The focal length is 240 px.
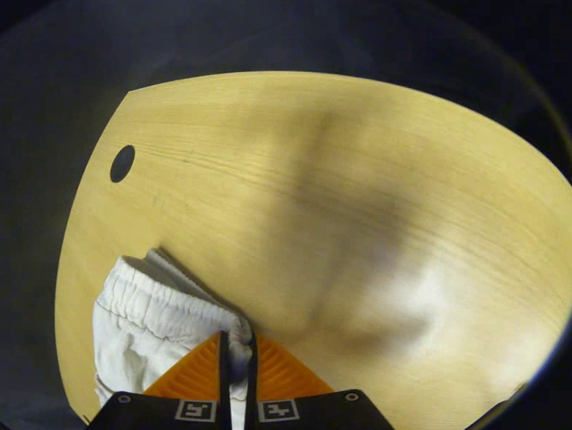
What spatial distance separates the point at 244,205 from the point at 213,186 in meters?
0.03

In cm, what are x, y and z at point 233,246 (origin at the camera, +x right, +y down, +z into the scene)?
(-3.6, 2.4, 15.6)

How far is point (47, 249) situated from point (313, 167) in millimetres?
443

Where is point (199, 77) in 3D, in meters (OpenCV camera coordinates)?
(-0.092, -0.197, 0.230)

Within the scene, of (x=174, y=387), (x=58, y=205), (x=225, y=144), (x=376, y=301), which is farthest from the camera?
(x=58, y=205)

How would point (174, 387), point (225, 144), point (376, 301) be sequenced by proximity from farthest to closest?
point (225, 144)
point (376, 301)
point (174, 387)

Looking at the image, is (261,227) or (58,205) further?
(58,205)

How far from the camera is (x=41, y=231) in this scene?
225 mm

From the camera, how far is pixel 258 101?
18.2 centimetres

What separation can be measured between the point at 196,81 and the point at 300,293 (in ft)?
0.91

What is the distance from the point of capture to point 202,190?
17.7 centimetres

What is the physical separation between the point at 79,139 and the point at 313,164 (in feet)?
1.23

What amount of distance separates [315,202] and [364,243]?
4.1 cm

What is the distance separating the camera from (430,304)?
0.11 meters

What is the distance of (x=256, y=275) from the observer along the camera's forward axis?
14.5 centimetres

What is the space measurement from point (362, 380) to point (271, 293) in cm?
8.9

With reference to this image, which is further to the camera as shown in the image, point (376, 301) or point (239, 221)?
point (239, 221)

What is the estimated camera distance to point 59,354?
0.24 meters

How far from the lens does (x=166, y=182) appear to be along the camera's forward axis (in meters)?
0.20

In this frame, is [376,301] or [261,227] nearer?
[376,301]

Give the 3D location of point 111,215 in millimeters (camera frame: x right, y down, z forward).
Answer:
(-202, -5, 220)

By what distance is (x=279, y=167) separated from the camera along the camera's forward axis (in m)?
0.16

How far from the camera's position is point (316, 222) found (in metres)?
0.14
